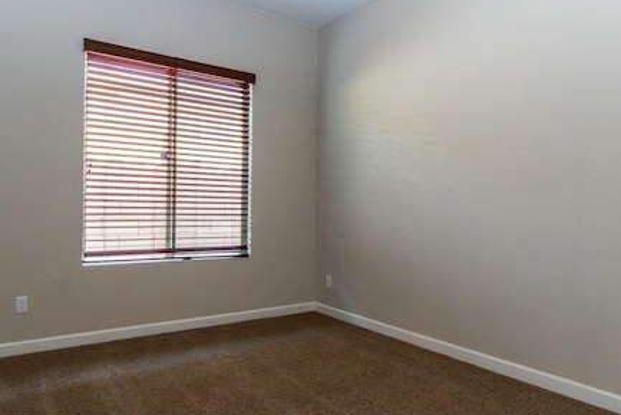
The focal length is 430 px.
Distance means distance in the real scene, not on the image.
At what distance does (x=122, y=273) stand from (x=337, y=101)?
2.39 meters

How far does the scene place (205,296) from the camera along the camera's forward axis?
3684 mm

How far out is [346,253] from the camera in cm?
397

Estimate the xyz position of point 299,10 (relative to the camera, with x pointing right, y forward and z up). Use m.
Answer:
(-0.11, 3.93, 1.80)

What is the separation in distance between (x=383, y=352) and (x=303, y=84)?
2.57 metres

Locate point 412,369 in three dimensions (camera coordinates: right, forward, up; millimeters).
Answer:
(646, 2806, -1033)

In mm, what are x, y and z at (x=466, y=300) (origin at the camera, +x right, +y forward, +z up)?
(1051, 2969, -627)

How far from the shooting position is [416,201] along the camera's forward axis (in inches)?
130

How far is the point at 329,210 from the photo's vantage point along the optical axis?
13.6ft

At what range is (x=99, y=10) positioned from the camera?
3.16 m

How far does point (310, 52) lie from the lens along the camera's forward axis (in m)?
4.28

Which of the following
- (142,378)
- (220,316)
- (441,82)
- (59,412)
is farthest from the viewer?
(220,316)

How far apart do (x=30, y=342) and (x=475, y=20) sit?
12.2 feet

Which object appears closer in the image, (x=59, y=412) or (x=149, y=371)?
(x=59, y=412)

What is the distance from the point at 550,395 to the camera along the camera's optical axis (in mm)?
2448

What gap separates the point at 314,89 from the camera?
430 cm

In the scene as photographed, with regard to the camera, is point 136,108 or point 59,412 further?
point 136,108

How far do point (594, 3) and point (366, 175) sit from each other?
1922mm

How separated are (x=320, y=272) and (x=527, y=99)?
2403 mm

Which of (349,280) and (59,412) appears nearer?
(59,412)

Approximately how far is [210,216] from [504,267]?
2333 millimetres

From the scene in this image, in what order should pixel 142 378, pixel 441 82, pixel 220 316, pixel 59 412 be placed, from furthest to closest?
pixel 220 316
pixel 441 82
pixel 142 378
pixel 59 412

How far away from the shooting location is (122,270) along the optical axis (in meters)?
3.28
